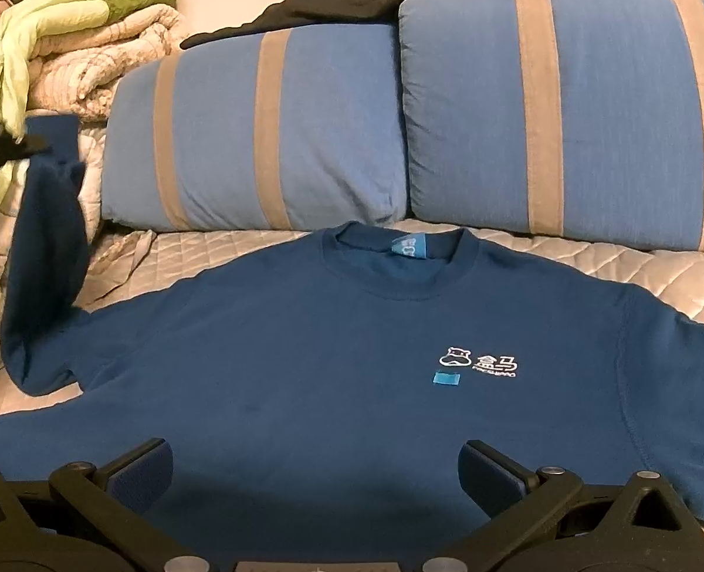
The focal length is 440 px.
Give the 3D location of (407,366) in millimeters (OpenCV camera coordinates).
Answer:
(45, 64, 343)

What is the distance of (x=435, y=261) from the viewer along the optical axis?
490 mm

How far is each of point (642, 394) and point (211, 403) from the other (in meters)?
0.33

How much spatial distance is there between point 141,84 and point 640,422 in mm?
861

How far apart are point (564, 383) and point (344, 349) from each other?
0.18 metres

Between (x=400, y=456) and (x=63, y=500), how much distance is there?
0.22 meters

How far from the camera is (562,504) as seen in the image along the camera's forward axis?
0.07m

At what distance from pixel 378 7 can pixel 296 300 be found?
1.453 feet

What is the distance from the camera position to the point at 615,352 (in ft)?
0.99

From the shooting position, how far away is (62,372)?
16.14 inches

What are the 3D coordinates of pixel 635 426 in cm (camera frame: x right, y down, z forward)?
(18.7, 8.4, 23.0)

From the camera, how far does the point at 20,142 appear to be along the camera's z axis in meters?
0.26

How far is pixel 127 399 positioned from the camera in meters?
0.34

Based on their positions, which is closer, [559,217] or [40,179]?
[40,179]

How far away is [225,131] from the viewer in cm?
63.0

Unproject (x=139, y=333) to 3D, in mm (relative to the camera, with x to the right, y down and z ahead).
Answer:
(-239, 50, 449)

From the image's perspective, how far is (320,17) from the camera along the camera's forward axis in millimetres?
571

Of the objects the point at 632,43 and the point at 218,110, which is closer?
the point at 632,43

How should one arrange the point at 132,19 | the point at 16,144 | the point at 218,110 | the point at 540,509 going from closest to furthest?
the point at 540,509, the point at 16,144, the point at 218,110, the point at 132,19

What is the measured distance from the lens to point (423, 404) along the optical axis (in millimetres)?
300

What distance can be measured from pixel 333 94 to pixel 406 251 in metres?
0.26

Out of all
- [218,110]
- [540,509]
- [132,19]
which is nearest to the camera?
[540,509]

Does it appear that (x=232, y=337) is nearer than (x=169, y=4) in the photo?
Yes
